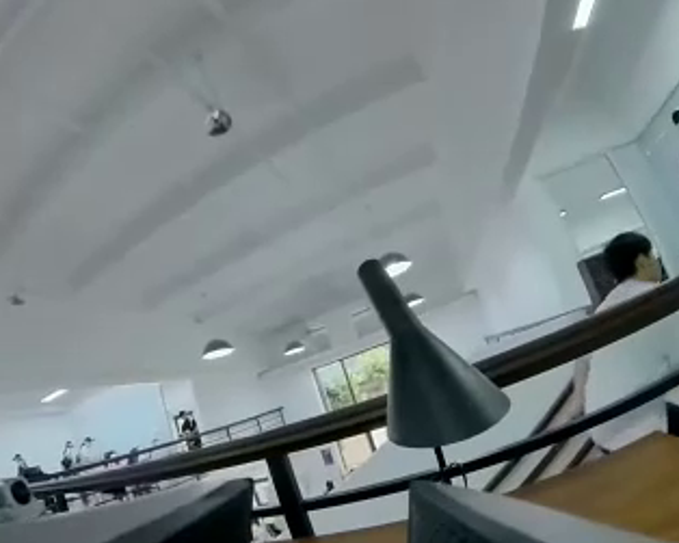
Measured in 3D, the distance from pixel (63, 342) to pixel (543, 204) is 7.1 m.
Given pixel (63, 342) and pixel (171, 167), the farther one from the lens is pixel (63, 342).
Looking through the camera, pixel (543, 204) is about 3.2 m away.
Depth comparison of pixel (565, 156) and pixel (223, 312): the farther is pixel (223, 312).
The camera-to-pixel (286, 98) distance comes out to 3.1 m.
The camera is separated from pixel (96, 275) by 4.2 m.
